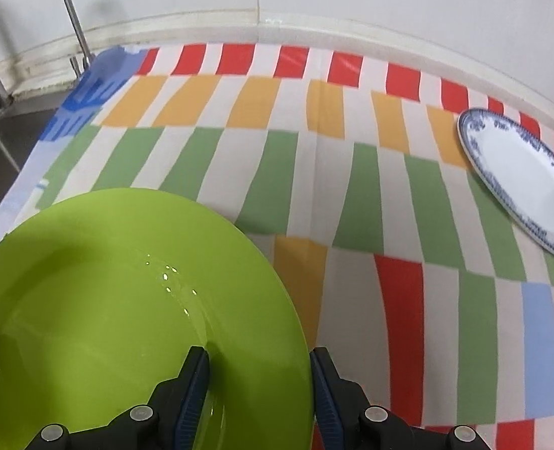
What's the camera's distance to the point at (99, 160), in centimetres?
Roughly 25.1 cm from the viewpoint.
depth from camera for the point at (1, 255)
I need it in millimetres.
That's 133 mm.
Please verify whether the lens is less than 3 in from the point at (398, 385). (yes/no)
No
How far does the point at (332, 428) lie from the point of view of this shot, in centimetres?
Roughly 7.3 cm from the viewpoint.
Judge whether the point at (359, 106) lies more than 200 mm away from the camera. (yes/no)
Yes
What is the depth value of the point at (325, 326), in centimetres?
17.3 cm or so.
